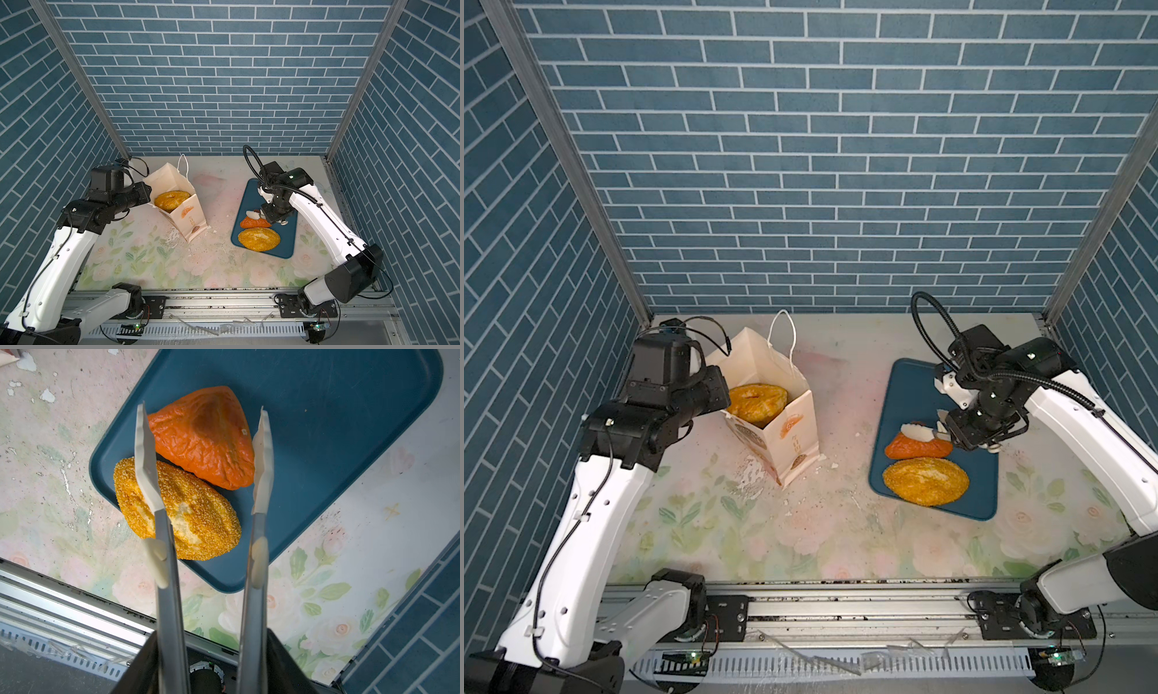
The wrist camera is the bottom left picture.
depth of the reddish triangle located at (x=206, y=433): 20.4 cm.
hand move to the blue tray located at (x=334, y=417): 15.7 cm to the right, 8.9 cm up and 21.2 cm forward.
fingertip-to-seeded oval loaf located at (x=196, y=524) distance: 13.9 cm.
